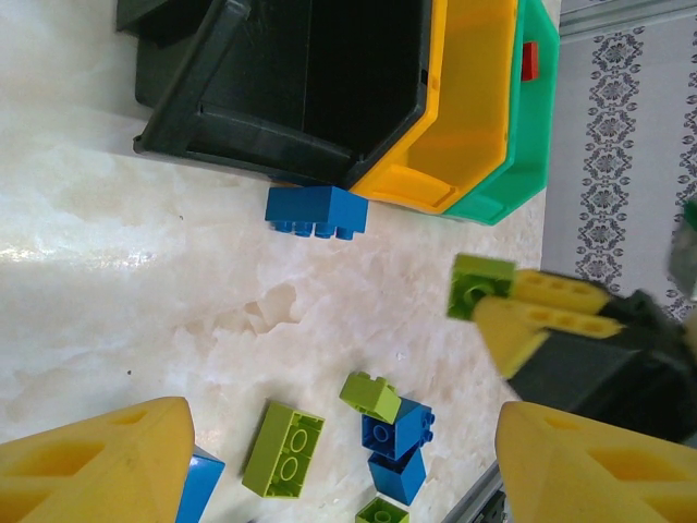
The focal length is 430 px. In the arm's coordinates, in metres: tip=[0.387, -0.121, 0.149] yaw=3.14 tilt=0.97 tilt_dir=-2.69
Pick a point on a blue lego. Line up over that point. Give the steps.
Blue lego: pixel (332, 211)
Going straight down, the gripper lands at: (86, 331)
Gap right in the image ≈ 0.098 m
Gap up in the image ≈ 0.051 m
Image right, in the arm's axes = (cos(yaw), sin(yaw)) = (cos(3.14), sin(3.14)) = (-1.000, 0.002)
Image up, in the arm's axes = (-sin(yaw), cos(yaw)) = (-0.002, -1.000)
Move = gap right * image right + gap up * image up = 0.098 * (-1.000, 0.002) + 0.051 * (-0.002, -1.000) = (-0.098, -0.051) m
Target = tip + move = (0.387, -0.121) + (-0.098, -0.051) = (0.289, -0.172) m
Distance to move = sqrt((-0.098)^2 + (-0.051)^2) = 0.110 m
Lined up before moving (within 0.02 m)? 0.110 >= 0.02, so no
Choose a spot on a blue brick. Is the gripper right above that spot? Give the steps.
Blue brick: pixel (400, 478)
Going straight down, the gripper lands at: (86, 331)
Gap right in the image ≈ 0.208 m
Gap up in the image ≈ -0.151 m
Image right, in the arm's axes = (cos(yaw), sin(yaw)) = (cos(3.14), sin(3.14)) = (-1.000, 0.002)
Image up, in the arm's axes = (-sin(yaw), cos(yaw)) = (-0.002, -1.000)
Move = gap right * image right + gap up * image up = 0.208 * (-1.000, 0.002) + (-0.151) * (-0.002, -1.000) = (-0.208, 0.151) m
Target = tip + move = (0.387, -0.121) + (-0.208, 0.151) = (0.179, 0.030) m
Distance to move = sqrt((-0.208)^2 + 0.151^2) = 0.257 m
Lined up (within 0.02 m)? 0.257 >= 0.02, so no
